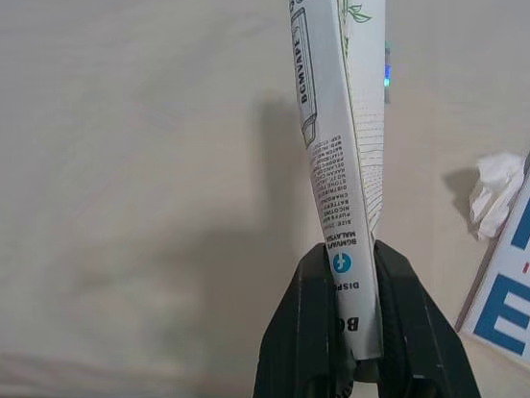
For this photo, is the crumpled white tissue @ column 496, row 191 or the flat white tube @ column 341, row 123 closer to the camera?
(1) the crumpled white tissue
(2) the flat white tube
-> (2) the flat white tube
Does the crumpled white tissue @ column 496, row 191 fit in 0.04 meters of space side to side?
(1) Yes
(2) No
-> (1) Yes
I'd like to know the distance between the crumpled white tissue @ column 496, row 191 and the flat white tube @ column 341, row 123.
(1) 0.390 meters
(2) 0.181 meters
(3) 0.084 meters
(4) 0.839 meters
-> (2) 0.181 meters
